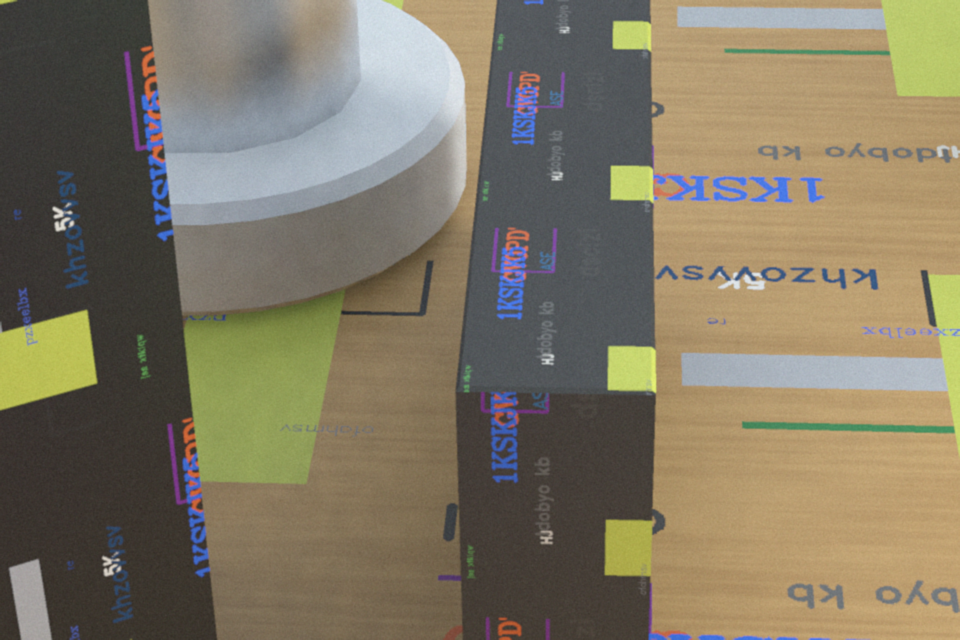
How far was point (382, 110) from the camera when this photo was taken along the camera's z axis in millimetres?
648

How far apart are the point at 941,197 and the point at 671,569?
0.18m

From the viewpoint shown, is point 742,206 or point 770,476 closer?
point 770,476

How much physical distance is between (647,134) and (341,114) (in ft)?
0.50

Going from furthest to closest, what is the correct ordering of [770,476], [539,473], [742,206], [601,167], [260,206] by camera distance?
1. [742,206]
2. [260,206]
3. [770,476]
4. [601,167]
5. [539,473]

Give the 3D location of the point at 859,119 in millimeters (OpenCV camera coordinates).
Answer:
(115, -61, 710)

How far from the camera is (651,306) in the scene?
46.0 cm

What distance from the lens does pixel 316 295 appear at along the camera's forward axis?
0.63 meters

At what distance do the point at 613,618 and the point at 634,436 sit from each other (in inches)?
1.80

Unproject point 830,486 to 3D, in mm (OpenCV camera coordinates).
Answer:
(84, 40, 563)

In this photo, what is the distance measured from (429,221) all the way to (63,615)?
218 millimetres

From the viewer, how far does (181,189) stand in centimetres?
61.5

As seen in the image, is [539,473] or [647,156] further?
[647,156]

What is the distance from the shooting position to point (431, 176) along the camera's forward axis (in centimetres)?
64.2

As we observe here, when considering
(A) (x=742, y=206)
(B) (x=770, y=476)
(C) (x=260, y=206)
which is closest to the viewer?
(B) (x=770, y=476)

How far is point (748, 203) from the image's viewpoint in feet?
2.20

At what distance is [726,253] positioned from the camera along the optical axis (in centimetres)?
64.9

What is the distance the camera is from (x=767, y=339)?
61.4 centimetres

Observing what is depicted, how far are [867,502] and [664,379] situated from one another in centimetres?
6.8

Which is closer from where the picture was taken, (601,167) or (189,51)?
(601,167)

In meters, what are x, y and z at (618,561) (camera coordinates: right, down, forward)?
(0.027, 0.047, 0.460)

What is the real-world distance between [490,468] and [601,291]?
44 mm

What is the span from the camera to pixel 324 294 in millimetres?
633
